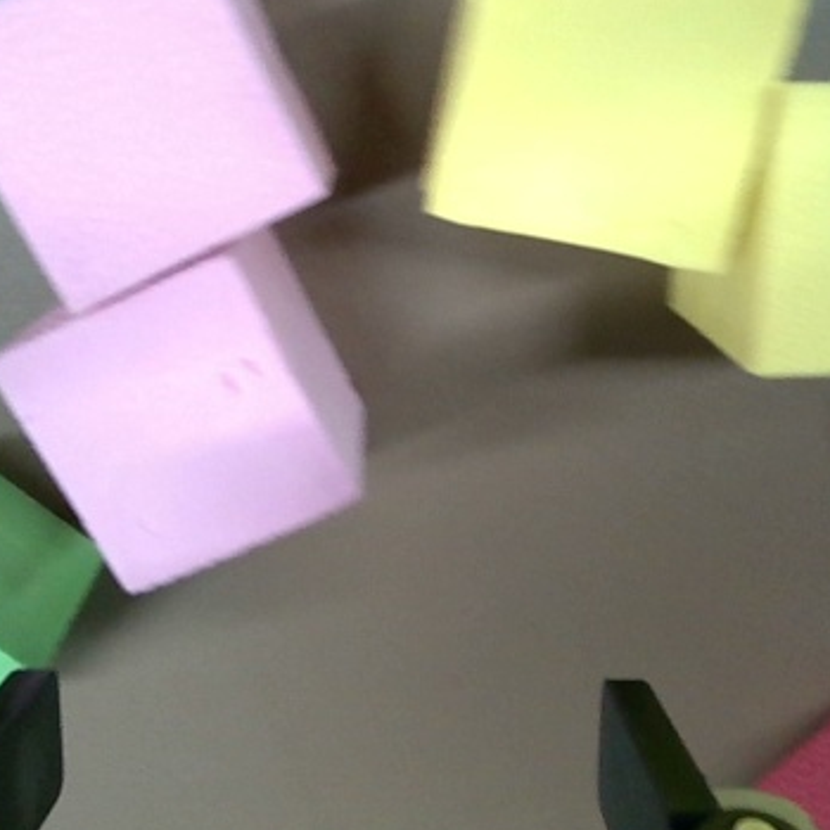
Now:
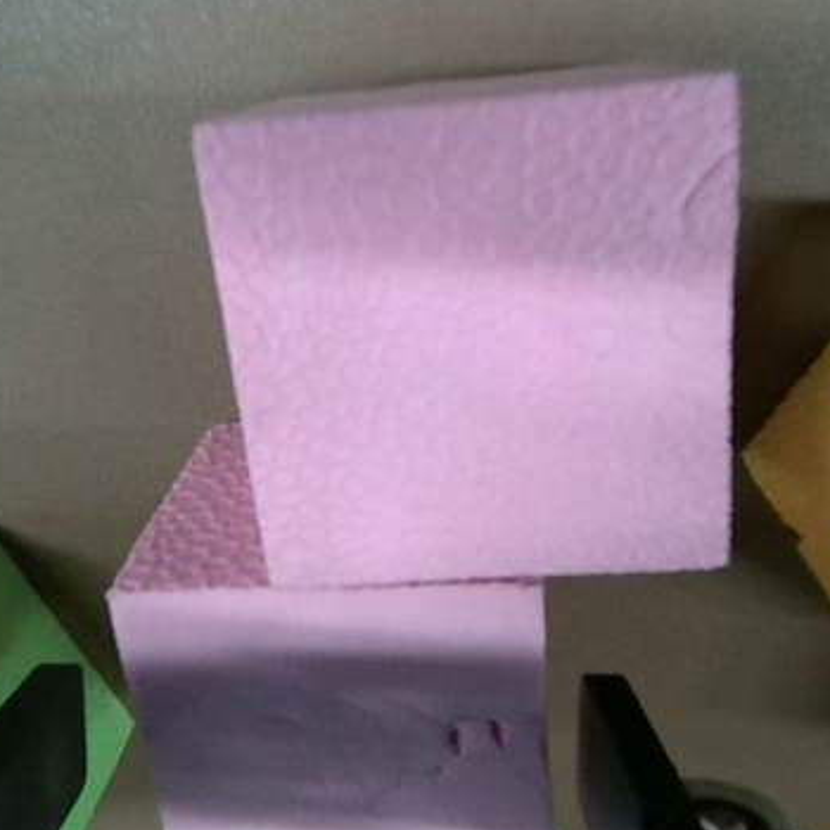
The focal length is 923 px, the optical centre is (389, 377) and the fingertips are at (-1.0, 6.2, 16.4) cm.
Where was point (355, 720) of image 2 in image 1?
[166, 395]
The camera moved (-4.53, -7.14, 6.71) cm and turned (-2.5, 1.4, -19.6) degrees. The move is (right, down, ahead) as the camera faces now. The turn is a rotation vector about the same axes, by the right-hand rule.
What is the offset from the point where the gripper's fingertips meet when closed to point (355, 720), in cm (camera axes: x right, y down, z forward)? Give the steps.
Same point in image 1: (166, 395)
Lens distortion: small
Without the rotation = (166, 395) rotated by (2.5, -1.4, 19.6) degrees = (156, 275)
Disparity in y = 275 - 720 = -445 px
Pixels from centre = 275 - 377 = -102 px
Depth = (focal length * move down - pixels from centre * move ahead) / disparity = (923 * (-7.14) - (-102) * 6.71) / (-445) = (-6590.22 - (-684.42)) / (-445) = -5905.8 / (-445) = 13.3 cm
Right of the camera = (x - centre x) * depth / focal length = (355 - 389) * 13.3 / 923 = -0.5 cm
Down from the camera = (y - centre y) * depth / focal length = (720 - 377) * 13.3 / 923 = 4.9 cm
Offset = (right, down, depth) - fingertips = (-0.5, 4.9, 13.3) - (-1.0, 6.2, 16.4) = (0.5, -1.3, -3.1) cm
Between the fingers? maybe
